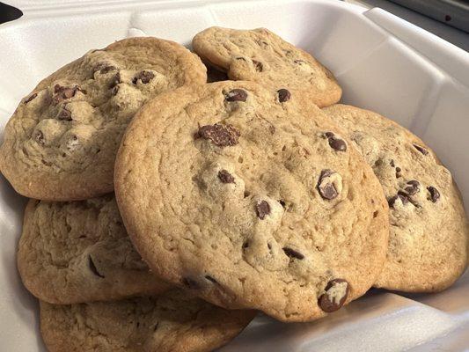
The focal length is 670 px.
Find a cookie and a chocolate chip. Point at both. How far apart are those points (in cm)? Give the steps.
Cookie: at (250, 200), depth ≈ 19.3 cm
Chocolate chip: at (220, 135), depth ≈ 20.4 cm
Gap in the image plane ≈ 2.1 cm
Depth gap = 20.4 - 19.3 = 1.1 cm
Distance = √(gap in the image plane² + depth gap²) = √(2.1² + 1.1²) = 2.4 cm
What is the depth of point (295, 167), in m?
0.20
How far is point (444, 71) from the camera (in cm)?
26.1
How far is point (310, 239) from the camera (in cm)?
19.4
